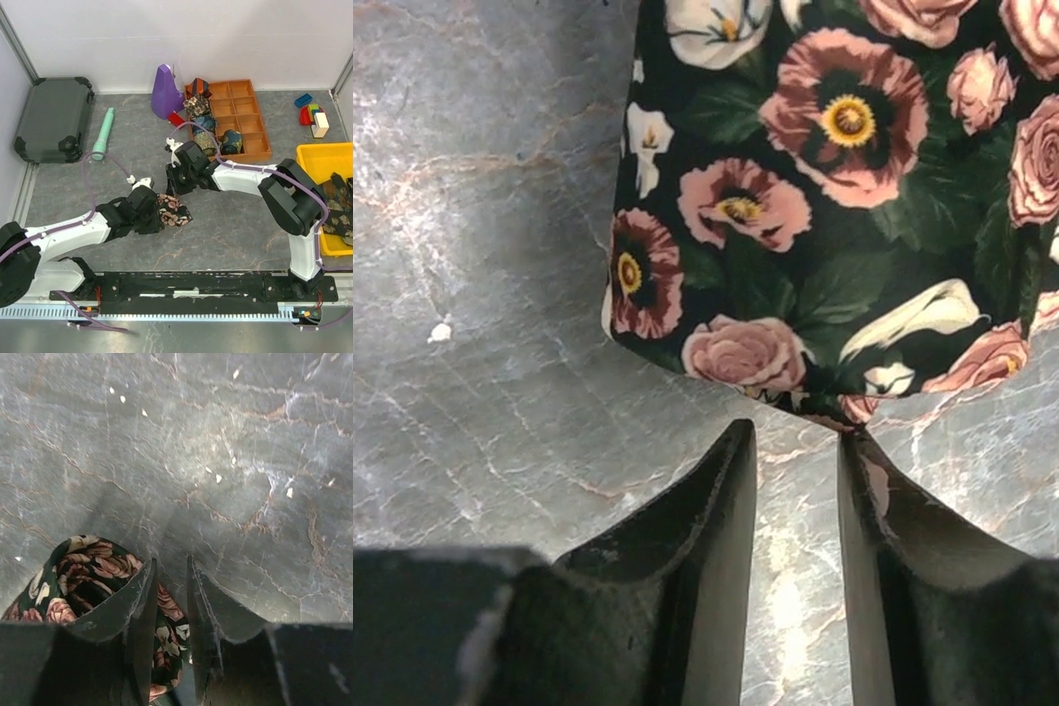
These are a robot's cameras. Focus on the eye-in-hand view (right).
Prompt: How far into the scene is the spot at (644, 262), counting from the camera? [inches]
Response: 4.0 in

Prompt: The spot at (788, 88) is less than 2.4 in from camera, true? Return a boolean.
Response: False

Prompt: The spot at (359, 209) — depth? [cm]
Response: 12.7 cm

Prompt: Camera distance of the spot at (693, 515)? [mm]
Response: 91 mm

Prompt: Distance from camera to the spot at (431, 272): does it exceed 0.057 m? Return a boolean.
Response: True

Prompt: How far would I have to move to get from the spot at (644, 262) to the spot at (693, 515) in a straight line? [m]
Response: 0.040 m

